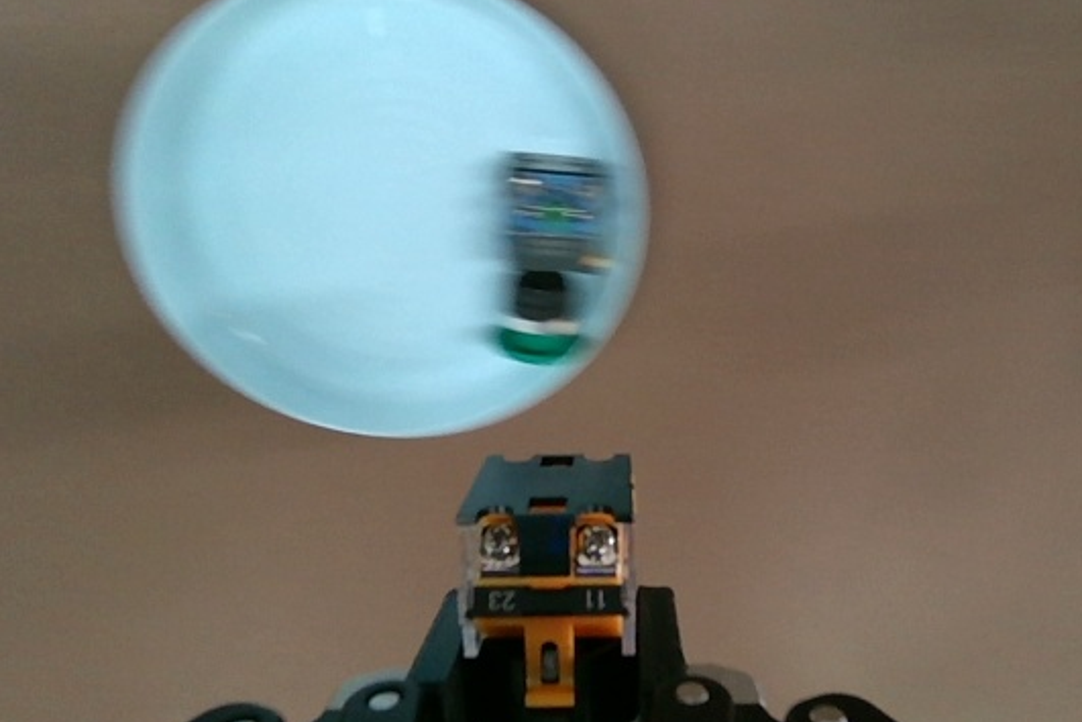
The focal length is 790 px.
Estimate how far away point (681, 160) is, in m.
0.320
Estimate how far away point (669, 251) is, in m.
0.336
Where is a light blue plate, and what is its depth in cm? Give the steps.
Location: (320, 131)
Opposite edges: (115, 198), (644, 198)
Apparent size = 644 - 115 = 529 px
True size ≈ 19.4 cm
Depth = focal length * true size / apparent size = 790 * 19.4 / 529 = 29.0 cm
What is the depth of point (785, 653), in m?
0.462
